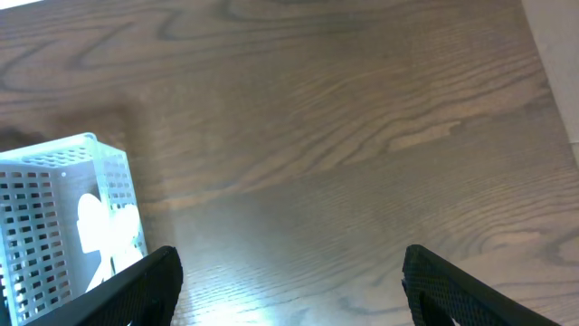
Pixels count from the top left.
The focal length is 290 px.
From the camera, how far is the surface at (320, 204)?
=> approx. 0.424 m
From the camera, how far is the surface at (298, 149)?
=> approx. 0.429 m
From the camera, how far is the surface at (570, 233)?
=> approx. 0.430 m
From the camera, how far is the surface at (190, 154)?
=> approx. 0.423 m
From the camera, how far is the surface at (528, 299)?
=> approx. 0.422 m
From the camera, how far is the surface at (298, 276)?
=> approx. 0.415 m
